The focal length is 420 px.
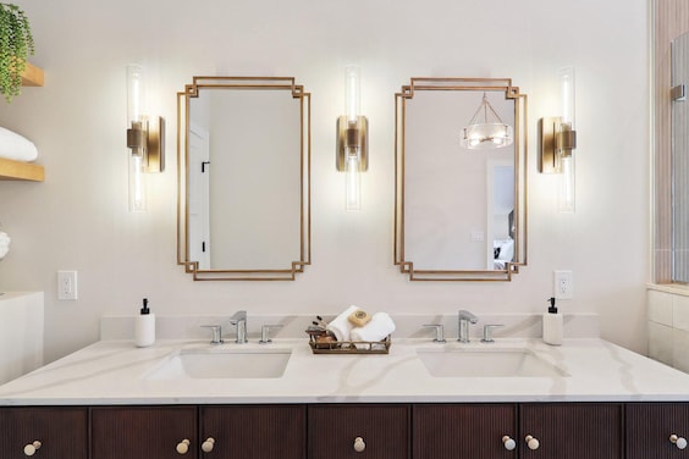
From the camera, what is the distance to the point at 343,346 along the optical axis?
160 centimetres

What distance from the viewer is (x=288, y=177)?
1825 mm

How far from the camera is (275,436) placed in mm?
1222

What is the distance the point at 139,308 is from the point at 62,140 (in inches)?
31.2

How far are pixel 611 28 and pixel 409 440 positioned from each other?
1930 mm

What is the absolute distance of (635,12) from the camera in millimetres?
1859

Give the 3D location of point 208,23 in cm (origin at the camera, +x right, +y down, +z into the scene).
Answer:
(-59, -90, 182)

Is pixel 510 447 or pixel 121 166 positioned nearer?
pixel 510 447

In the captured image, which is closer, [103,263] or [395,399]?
[395,399]

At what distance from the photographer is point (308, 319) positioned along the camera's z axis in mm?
1822

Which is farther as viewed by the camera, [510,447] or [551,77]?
[551,77]

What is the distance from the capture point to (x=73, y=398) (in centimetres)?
120

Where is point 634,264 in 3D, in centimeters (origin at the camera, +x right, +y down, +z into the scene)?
(130, 16, 186)

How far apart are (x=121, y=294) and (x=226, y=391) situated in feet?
2.83

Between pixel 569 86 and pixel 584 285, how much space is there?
0.88 metres

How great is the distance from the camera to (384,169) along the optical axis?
1842mm

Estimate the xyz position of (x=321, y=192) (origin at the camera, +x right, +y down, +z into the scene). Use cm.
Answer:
(-10, -17, 184)

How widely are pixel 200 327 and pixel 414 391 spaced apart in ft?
3.29

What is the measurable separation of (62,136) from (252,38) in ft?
3.01

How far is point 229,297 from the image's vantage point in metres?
1.83

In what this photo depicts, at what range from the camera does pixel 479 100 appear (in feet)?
6.01
